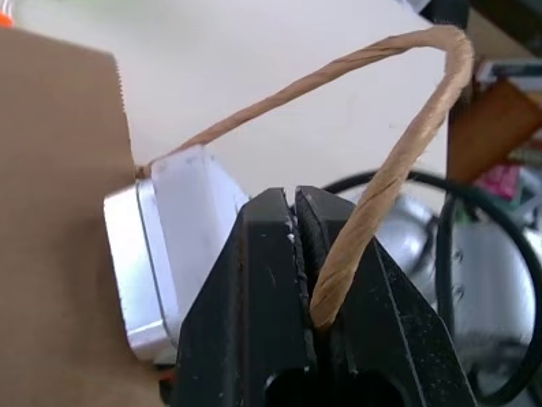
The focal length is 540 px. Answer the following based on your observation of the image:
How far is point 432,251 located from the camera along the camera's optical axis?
23.4 centimetres

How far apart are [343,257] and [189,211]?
7.5 centimetres

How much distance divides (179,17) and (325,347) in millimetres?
370

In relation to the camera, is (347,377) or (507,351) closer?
(347,377)

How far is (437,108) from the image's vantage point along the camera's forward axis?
0.07 m

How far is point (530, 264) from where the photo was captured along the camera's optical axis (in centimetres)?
23.2

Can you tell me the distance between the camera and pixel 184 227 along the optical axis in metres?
0.13

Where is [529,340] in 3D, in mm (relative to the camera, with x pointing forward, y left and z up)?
(229, -105, -56)

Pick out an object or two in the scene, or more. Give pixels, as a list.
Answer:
- thin tan cord handle (411, 145)

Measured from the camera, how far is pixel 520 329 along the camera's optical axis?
23.0 centimetres

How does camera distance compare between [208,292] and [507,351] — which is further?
[507,351]

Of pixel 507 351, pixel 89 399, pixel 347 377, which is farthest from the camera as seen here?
pixel 507 351

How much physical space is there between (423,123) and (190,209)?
7.6 centimetres

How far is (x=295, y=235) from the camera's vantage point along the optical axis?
0.08 meters

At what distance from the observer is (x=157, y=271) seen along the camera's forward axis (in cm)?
13.1

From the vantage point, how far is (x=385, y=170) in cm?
7.0

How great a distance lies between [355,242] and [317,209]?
13 millimetres

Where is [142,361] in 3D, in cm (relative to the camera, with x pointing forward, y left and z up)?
(12.9, 3.1, -3.7)
